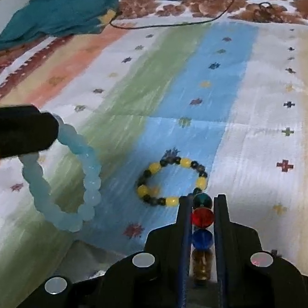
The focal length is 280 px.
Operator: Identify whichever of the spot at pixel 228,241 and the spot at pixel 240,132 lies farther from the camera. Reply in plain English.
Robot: Between the spot at pixel 228,241 and the spot at pixel 240,132, the greater distance from the camera belongs to the spot at pixel 240,132.
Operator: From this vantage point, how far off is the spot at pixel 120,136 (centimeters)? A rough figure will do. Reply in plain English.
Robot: In camera coordinates, the spot at pixel 120,136 has a depth of 40 centimetres.
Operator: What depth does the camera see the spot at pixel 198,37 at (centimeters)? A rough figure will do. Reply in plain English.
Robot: The spot at pixel 198,37 sits 59 centimetres from the camera.
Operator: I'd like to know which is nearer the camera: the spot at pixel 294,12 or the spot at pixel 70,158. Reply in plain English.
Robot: Weighing the spot at pixel 294,12 against the spot at pixel 70,158 for camera distance, the nearer is the spot at pixel 70,158.
